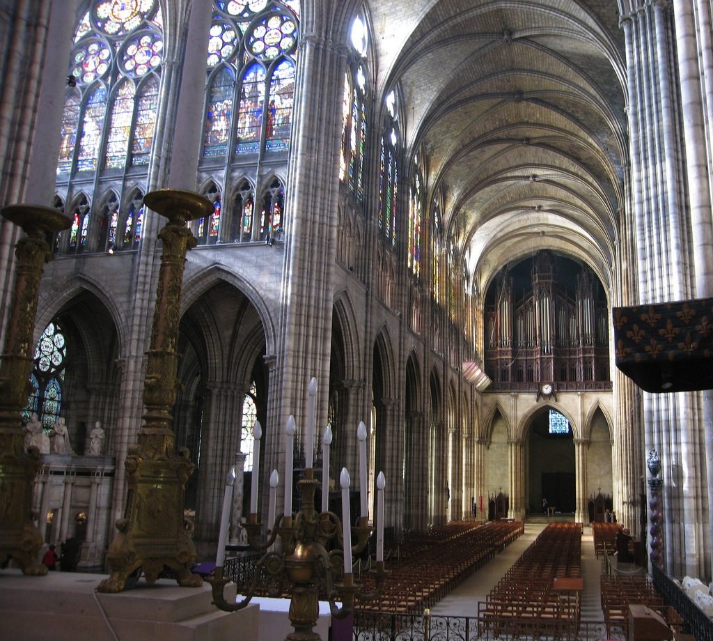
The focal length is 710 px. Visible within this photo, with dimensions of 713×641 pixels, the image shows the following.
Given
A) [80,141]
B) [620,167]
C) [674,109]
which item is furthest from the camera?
[620,167]

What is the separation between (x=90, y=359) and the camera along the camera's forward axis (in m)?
24.0

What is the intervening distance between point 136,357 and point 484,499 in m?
33.6

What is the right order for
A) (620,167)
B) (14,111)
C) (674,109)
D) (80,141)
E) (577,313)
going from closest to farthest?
1. (14,111)
2. (674,109)
3. (80,141)
4. (620,167)
5. (577,313)

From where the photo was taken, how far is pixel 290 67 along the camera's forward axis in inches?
873

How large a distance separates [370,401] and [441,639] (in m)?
13.0

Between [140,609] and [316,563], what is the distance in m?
0.90

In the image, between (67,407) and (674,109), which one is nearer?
(674,109)

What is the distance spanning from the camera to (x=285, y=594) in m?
12.4

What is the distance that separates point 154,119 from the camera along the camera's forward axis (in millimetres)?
22266

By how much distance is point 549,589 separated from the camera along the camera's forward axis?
40.3 feet

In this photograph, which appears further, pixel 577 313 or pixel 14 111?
pixel 577 313

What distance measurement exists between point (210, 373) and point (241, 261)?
5014 millimetres

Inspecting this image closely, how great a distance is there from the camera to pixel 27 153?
28.7ft

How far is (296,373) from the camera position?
18.7m

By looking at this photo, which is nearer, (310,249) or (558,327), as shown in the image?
(310,249)

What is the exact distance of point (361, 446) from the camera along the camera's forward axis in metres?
3.88

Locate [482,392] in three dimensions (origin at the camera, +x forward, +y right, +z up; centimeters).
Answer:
(4831, 858, -492)

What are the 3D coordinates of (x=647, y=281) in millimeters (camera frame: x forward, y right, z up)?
(16047, 6589, 876)

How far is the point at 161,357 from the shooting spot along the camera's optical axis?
441cm

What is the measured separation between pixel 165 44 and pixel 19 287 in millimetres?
19503

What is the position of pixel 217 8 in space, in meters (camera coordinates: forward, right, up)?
(23.17, -4.55, 10.22)

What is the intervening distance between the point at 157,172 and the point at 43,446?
8.41 meters
